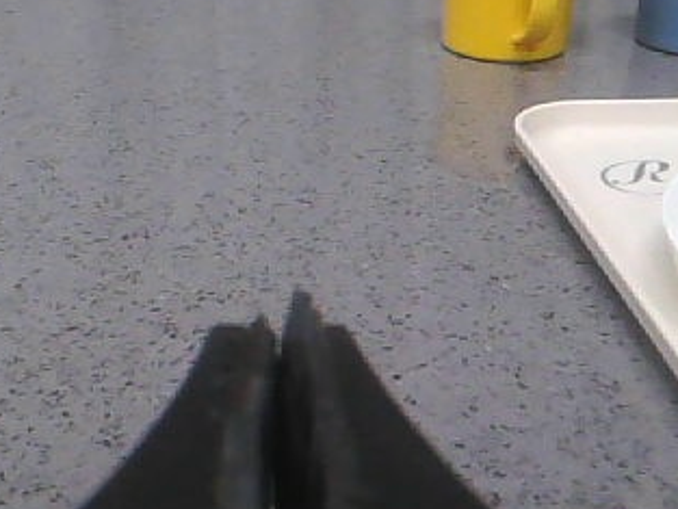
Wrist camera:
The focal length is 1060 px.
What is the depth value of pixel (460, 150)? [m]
0.438 m
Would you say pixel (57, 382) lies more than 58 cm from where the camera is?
No
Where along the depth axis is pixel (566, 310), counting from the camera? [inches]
12.7 in
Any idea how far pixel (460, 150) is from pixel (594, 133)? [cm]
6.0 cm
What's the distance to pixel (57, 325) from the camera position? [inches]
12.1 in
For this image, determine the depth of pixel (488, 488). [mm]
254 mm
